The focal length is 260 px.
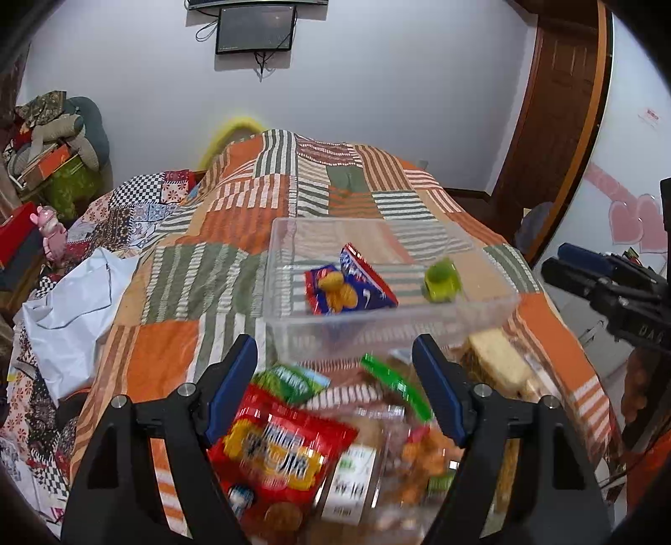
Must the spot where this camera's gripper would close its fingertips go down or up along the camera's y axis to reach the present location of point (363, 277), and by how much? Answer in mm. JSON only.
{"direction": "up", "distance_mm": 28}

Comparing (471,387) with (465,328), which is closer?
(471,387)

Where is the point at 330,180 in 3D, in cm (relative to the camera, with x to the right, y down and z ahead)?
(-1.3, -22.8, 62.1)

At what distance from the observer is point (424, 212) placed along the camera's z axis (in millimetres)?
574

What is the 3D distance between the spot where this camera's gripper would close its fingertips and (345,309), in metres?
0.11

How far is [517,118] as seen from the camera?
1.52 m

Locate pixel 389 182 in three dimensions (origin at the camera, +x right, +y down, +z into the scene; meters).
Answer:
(0.147, -0.242, 0.663)

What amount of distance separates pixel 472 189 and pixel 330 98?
1580mm

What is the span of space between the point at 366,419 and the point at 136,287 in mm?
352

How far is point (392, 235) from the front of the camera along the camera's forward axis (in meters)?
0.34

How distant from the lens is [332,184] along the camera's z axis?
0.61 m

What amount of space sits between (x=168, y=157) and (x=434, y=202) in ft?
4.83

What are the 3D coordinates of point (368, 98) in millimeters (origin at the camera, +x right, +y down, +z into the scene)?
(201, -1068, 1327)

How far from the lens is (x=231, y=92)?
1.08m

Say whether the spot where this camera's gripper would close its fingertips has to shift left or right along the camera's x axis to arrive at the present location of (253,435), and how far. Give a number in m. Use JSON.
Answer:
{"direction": "left", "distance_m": 0.054}

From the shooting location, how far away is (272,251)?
25.4 cm

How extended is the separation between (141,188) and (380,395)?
990 mm

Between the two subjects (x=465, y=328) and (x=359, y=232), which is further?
(x=359, y=232)

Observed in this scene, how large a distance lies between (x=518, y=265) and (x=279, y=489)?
1.533 ft

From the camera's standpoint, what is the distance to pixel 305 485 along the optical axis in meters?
0.12

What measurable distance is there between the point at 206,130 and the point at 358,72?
0.95m

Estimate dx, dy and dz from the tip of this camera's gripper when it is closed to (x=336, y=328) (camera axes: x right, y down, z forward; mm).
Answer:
(0, 12, 76)

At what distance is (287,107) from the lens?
4.121ft

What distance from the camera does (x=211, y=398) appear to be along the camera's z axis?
2.66 inches

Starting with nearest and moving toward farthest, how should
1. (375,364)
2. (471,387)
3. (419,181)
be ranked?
(471,387), (375,364), (419,181)

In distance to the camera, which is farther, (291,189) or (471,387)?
(291,189)

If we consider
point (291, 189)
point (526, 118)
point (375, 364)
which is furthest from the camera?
point (526, 118)
